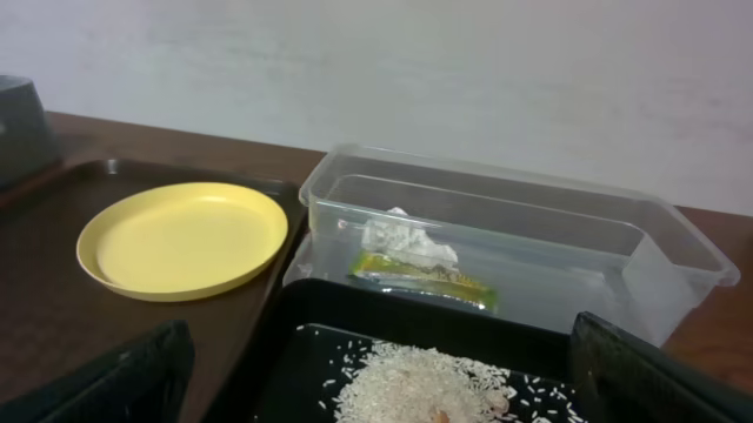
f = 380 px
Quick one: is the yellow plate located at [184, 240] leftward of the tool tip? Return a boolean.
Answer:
true
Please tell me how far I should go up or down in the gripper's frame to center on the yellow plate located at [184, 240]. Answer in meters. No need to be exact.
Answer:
down 0.11 m
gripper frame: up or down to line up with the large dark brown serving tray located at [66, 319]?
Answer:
down
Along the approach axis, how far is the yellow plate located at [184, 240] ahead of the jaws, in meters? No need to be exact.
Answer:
approximately 0.26 m
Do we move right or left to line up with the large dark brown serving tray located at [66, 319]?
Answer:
left
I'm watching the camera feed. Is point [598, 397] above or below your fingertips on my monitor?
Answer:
below
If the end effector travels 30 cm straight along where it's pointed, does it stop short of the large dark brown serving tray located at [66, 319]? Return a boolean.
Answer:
false
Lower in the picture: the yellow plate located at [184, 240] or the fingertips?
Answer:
the fingertips
